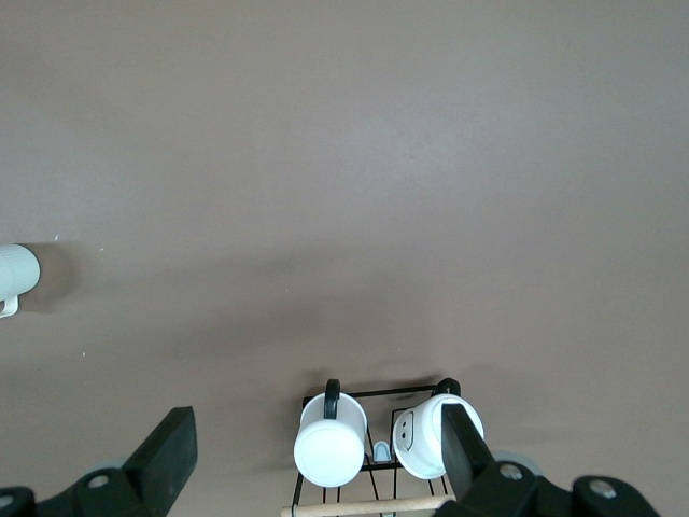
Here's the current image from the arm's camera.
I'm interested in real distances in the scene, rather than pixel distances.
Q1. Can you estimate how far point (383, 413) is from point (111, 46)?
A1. approx. 66.6 centimetres

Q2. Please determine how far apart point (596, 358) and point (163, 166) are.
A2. approx. 71.0 centimetres

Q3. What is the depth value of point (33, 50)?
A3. approx. 57.9 centimetres

